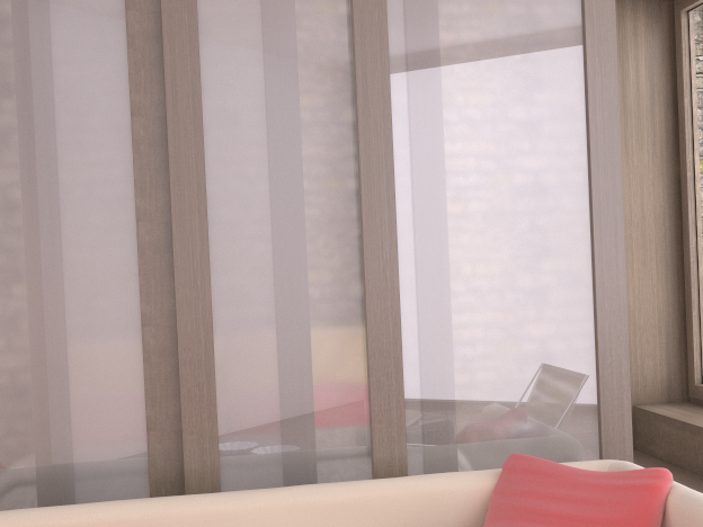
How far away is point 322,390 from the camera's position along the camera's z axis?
2.91 meters

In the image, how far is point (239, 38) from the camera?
9.49ft

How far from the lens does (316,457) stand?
291cm

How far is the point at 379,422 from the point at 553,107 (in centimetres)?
107

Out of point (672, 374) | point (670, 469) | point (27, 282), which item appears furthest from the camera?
point (672, 374)

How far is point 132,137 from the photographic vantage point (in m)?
2.88

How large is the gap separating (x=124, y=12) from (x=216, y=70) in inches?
12.1

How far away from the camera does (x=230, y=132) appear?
114 inches

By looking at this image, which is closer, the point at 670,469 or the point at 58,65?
the point at 58,65

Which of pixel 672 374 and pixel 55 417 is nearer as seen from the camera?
pixel 55 417

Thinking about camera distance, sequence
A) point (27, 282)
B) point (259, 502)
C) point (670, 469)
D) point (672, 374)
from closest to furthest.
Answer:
1. point (259, 502)
2. point (27, 282)
3. point (670, 469)
4. point (672, 374)

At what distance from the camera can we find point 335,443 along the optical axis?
2920mm

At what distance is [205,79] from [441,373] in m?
1.08

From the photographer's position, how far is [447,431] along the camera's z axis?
9.57ft

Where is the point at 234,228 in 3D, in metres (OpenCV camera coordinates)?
(-0.33, -0.10, 2.88)

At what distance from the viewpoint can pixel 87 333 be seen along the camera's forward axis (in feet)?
9.40

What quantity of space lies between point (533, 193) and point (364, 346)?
68cm

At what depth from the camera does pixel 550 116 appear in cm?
297

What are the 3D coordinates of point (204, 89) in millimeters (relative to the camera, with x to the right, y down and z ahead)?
(-417, -494, 2875)

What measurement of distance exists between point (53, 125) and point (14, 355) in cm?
65

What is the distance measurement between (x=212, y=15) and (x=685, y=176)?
3432mm

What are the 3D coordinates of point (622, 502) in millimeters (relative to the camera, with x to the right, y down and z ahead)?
(656, 580, 2381)

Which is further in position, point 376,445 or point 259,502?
point 376,445
